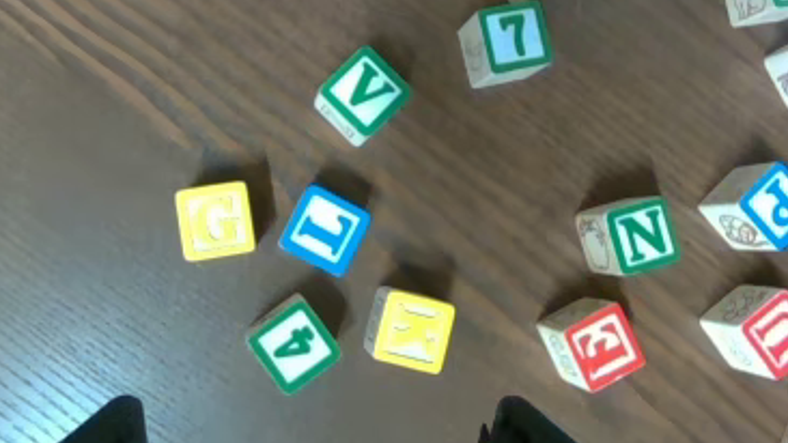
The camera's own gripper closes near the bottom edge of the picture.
I want to know the distance between the gripper fingertips and the yellow block at <212, 205>. A rough figure will do. Don't use digits.
Answer: Twenty-one centimetres
